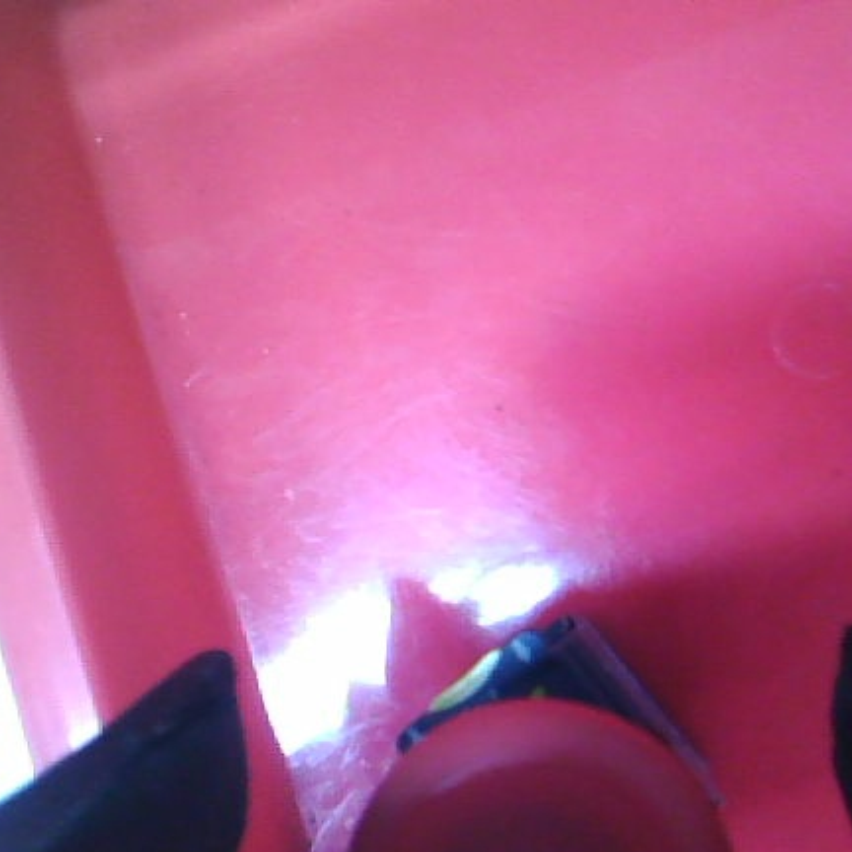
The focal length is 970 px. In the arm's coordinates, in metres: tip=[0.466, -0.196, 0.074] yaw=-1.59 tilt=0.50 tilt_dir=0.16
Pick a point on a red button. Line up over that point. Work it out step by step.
Red button: at (537, 839)
Spot straight below the gripper: (554, 717)
Error right in the image ≈ 0.001 m
Error up in the image ≈ -0.006 m
Image right, in the arm's axes = (cos(yaw), sin(yaw)) = (cos(-1.59), sin(-1.59)) = (-0.019, -1.000)
Image up, in the arm's axes = (-sin(yaw), cos(yaw)) = (1.000, -0.019)
Move = error right × image right + error up × image up = 0.001 × (-0.019, -1.000) + (-0.006) × (1.000, -0.019) = (-0.006, -0.001) m
Target = tip + move = (0.466, -0.196) + (-0.006, -0.001) = (0.460, -0.197) m
Length of the move = √((-0.006)² + (-0.001)²) = 0.006 m
Lined up to begin with (within 0.02 m)? 0.006 < 0.02, so yes
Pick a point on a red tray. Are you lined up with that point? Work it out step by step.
Red tray: at (596, 298)
Spot straight below the gripper: (554, 717)
Error right in the image ≈ 0.005 m
Error up in the image ≈ 0.065 m
Image right, in the arm's axes = (cos(yaw), sin(yaw)) = (cos(-1.59), sin(-1.59)) = (-0.019, -1.000)
Image up, in the arm's axes = (-sin(yaw), cos(yaw)) = (1.000, -0.019)
Move = error right × image right + error up × image up = 0.005 × (-0.019, -1.000) + 0.065 × (1.000, -0.019) = (0.065, -0.006) m
Target = tip + move = (0.466, -0.196) + (0.065, -0.006) = (0.531, -0.202) m
Length of the move = √(0.065² + (-0.006)²) = 0.065 m
Lined up (within 0.02 m)? 0.065 ≥ 0.02, so no
